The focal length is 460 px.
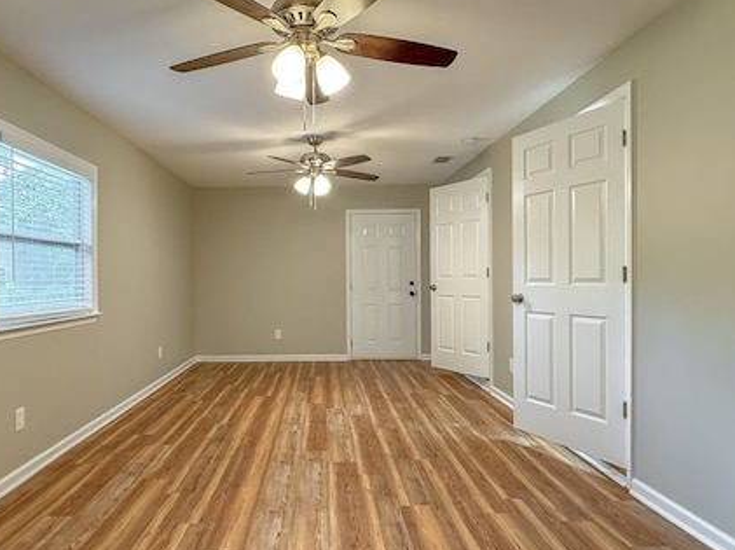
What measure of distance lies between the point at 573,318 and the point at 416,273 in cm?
336

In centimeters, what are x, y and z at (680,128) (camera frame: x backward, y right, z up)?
(-227, 140, 68)

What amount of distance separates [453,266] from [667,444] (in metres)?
3.08

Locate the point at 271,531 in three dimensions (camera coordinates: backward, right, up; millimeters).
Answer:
(-2085, -441, -1130)

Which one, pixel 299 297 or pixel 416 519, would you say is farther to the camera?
pixel 299 297

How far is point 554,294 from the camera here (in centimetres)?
313

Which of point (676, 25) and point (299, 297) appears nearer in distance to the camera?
point (676, 25)

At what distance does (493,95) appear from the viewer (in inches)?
124

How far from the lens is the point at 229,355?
6038 mm

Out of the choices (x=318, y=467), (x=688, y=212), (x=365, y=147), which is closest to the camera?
(x=688, y=212)

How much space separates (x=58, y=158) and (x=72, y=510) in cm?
204

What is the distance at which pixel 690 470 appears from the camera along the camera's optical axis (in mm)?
2274

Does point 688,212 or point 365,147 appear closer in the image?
point 688,212

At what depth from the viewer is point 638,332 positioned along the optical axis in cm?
259

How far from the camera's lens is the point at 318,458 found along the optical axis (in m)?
2.94

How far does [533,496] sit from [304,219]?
4349 mm

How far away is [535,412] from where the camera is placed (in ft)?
10.9

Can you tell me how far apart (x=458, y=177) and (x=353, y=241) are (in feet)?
5.10

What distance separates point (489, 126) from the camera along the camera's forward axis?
3.88 meters

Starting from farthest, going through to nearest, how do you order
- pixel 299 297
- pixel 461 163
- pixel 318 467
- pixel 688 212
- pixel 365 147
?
1. pixel 299 297
2. pixel 461 163
3. pixel 365 147
4. pixel 318 467
5. pixel 688 212

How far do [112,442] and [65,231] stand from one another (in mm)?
1473

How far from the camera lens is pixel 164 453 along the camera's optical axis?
290 cm

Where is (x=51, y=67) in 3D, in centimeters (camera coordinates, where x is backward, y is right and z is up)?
(-234, -177, 117)
